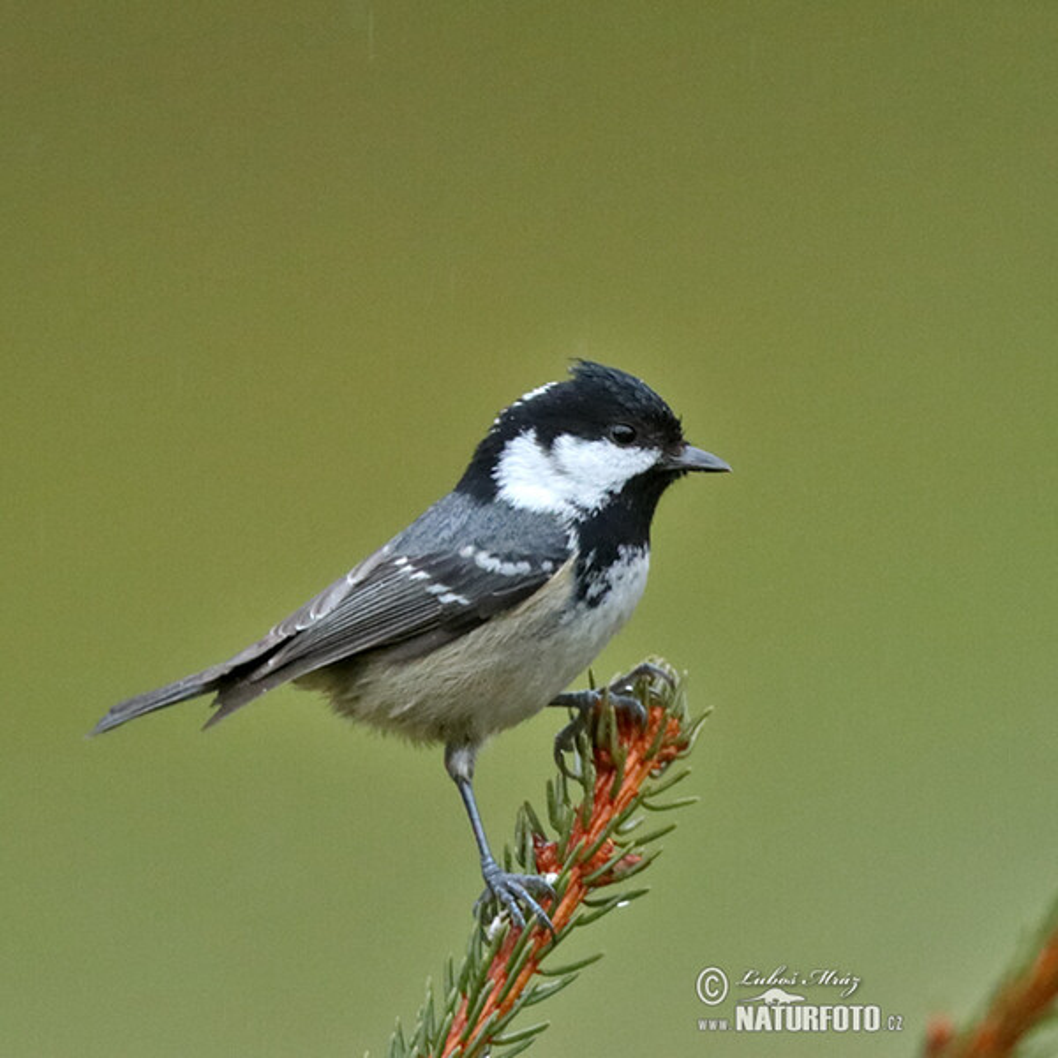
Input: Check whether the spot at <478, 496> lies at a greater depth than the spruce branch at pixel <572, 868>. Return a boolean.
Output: True
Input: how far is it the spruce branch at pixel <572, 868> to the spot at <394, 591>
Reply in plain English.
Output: My estimate is 0.073 m.
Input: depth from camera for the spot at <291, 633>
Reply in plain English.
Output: Approximately 0.321 m.
